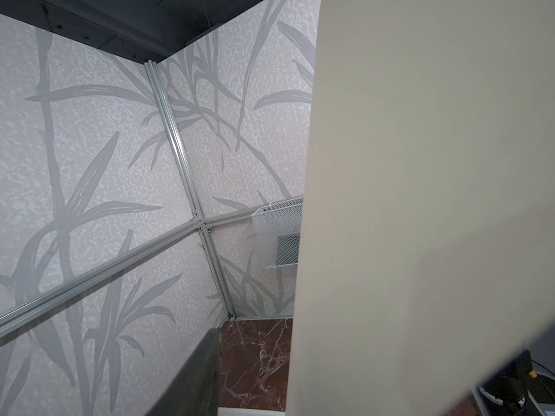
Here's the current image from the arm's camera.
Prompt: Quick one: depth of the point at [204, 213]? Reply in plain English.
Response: That's 36.8 inches.

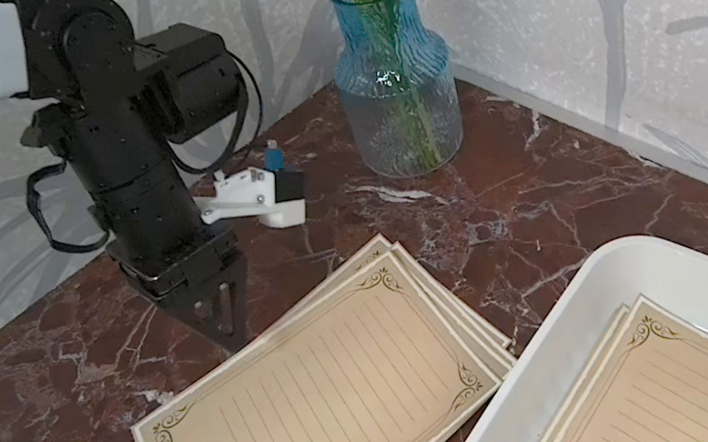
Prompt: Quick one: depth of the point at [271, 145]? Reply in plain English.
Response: That's 24.3 inches.

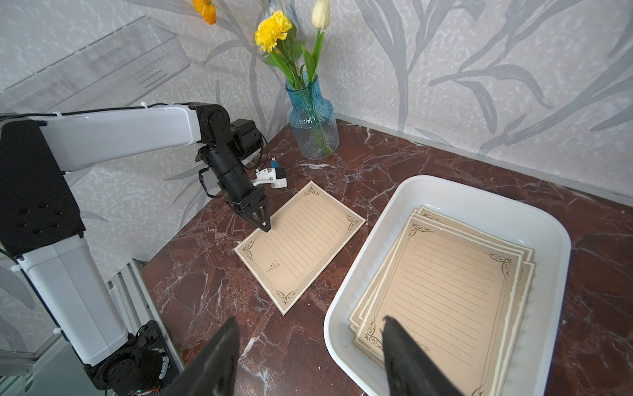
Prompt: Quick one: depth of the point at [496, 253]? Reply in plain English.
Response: That's 15.5 inches.

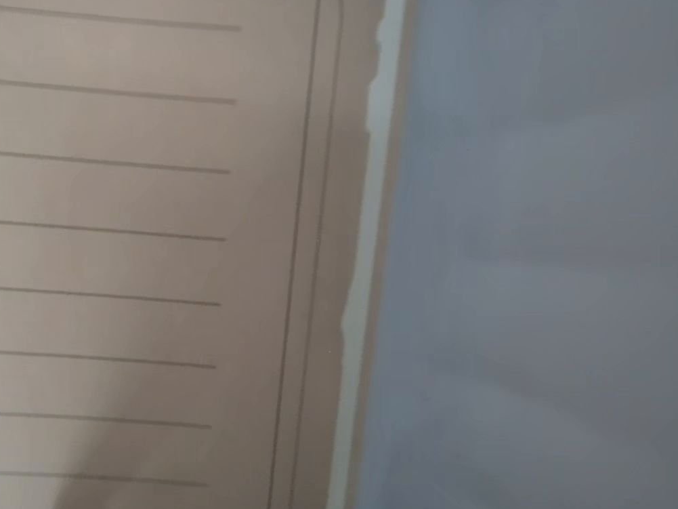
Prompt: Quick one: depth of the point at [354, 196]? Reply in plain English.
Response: That's 3.6 inches.

